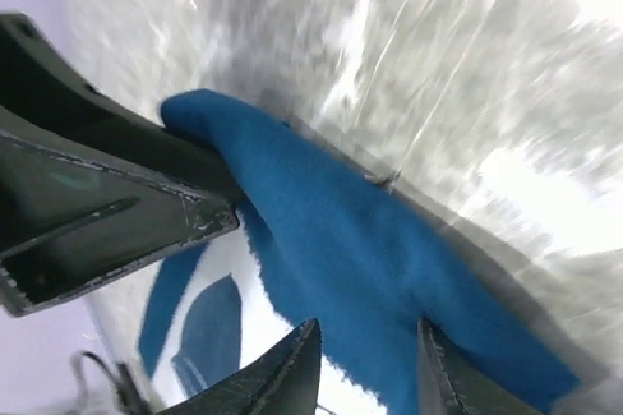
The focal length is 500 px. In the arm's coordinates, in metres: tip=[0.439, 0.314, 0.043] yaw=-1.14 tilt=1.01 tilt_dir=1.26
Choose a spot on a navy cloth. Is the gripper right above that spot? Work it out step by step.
Navy cloth: at (351, 259)
Going straight down, the gripper lands at: (396, 322)
Offset right in the image: about -0.019 m
Offset up in the image: about 0.016 m
Image right, in the arm's axes = (cos(yaw), sin(yaw)) = (cos(-1.14), sin(-1.14)) = (0.418, -0.909)
Image up, in the arm's axes = (-sin(yaw), cos(yaw)) = (0.909, 0.418)
Move = offset right * image right + offset up * image up = -0.019 * (0.418, -0.909) + 0.016 * (0.909, 0.418) = (0.007, 0.024) m
Target = tip + move = (0.439, 0.314) + (0.007, 0.024) = (0.446, 0.338) m
Distance to move = sqrt(0.007^2 + 0.024^2) = 0.025 m
Lined up (within 0.02 m)? 0.025 >= 0.02, so no
